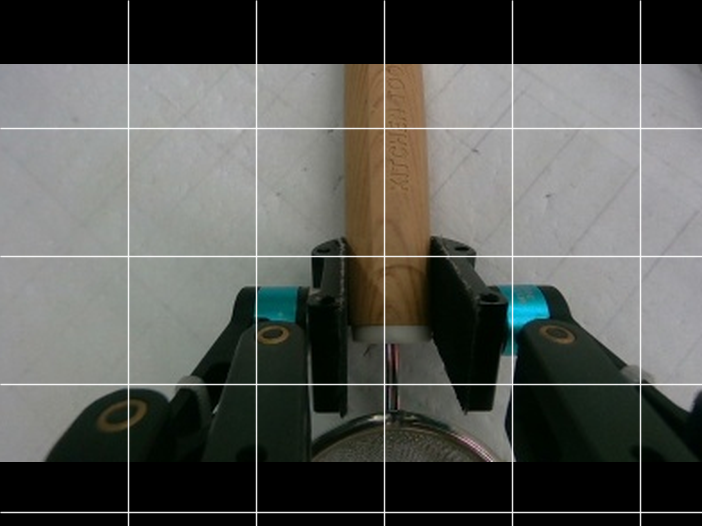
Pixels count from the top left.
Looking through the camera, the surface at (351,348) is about 0.10 m away.
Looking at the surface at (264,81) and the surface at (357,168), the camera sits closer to the surface at (357,168).
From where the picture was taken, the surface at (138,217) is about 0.12 m away.
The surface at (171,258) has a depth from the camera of 0.12 m.
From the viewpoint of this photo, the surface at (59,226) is 0.12 m away.
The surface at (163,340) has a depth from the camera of 0.11 m.
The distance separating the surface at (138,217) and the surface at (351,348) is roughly 0.08 m.
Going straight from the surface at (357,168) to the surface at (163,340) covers 0.08 m.
